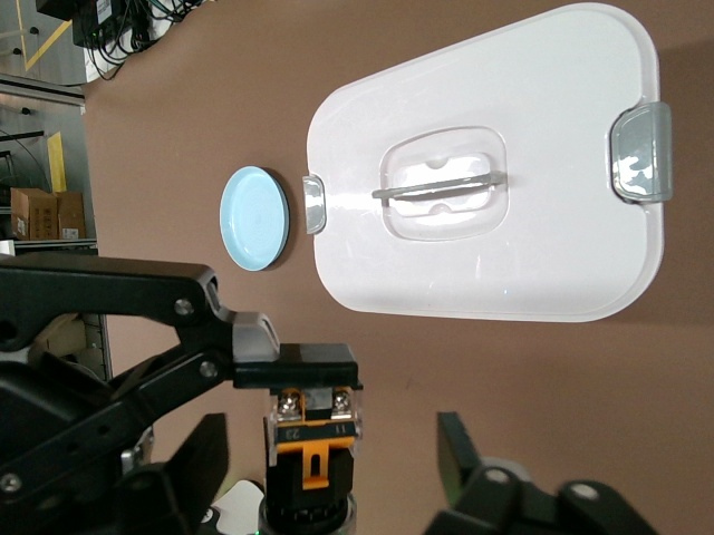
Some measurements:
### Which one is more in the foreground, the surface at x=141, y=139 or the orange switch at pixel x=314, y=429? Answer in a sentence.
Of the orange switch at pixel x=314, y=429 and the surface at x=141, y=139, the one nearer the lens is the orange switch at pixel x=314, y=429.

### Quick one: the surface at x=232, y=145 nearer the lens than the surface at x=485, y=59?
No.

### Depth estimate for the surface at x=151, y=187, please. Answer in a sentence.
The surface at x=151, y=187 lies at roughly 100.7 centimeters from the camera.

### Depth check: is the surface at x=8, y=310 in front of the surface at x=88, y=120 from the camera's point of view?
Yes.

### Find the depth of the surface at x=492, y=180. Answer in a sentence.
The camera's distance to the surface at x=492, y=180 comes out to 34.9 centimeters.

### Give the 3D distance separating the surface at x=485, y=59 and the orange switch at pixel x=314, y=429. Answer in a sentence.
The straight-line distance between the surface at x=485, y=59 and the orange switch at pixel x=314, y=429 is 31.9 centimeters.

